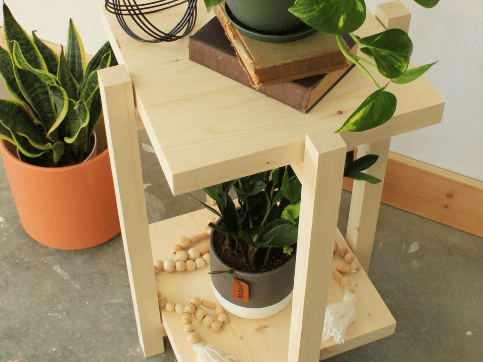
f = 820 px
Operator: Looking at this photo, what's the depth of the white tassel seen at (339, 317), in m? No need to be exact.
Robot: Approximately 1.35 m.
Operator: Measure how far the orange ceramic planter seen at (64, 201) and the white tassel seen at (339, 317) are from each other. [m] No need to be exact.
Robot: It's about 0.54 m.
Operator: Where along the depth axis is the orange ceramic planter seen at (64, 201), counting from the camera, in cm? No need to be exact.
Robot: It's roughly 149 cm from the lens.
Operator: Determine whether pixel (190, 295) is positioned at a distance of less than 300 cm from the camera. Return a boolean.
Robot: true
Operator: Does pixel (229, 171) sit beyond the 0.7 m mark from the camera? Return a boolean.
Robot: true
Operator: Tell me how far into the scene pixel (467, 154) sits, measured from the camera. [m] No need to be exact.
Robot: Approximately 1.61 m.
